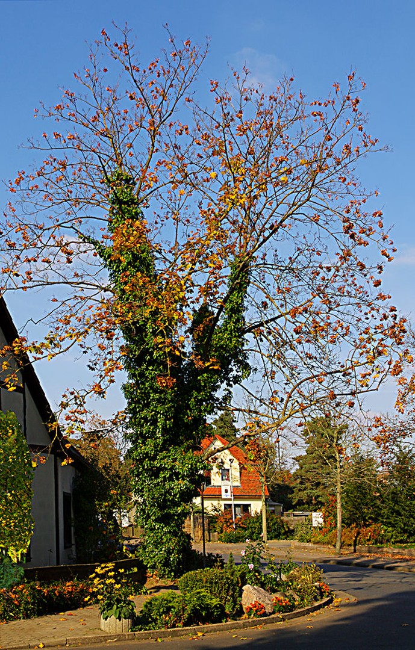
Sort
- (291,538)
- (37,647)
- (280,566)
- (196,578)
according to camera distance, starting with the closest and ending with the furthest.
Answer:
(37,647) < (196,578) < (280,566) < (291,538)

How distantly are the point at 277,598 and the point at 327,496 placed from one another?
89.8 ft

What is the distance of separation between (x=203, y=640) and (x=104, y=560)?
33.5 ft

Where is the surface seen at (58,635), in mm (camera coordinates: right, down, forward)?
(-2641, 5500, 11836)

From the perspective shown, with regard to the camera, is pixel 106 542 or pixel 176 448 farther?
pixel 106 542

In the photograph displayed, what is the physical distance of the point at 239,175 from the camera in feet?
56.2

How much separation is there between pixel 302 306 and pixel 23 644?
990 centimetres

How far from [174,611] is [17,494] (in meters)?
3.74

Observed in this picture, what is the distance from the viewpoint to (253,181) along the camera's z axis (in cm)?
1744

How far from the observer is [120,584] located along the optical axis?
44.9 feet

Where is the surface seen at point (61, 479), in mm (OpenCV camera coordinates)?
(-4663, 4922, 21328)

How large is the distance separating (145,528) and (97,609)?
3331 mm

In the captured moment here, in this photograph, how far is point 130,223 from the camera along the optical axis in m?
18.2

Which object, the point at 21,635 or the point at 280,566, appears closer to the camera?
the point at 21,635

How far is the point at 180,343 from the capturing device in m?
17.4

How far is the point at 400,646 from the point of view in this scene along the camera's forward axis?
9.95m

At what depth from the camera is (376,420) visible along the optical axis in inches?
625

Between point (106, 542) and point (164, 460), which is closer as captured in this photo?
point (164, 460)

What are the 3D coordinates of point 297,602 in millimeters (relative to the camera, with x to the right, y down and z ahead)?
(1974, 6115, 14727)

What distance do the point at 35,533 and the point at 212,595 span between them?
7132 millimetres

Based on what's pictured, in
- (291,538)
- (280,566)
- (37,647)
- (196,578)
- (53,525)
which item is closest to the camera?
(37,647)

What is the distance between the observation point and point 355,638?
1088 centimetres

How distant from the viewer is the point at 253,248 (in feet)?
59.6
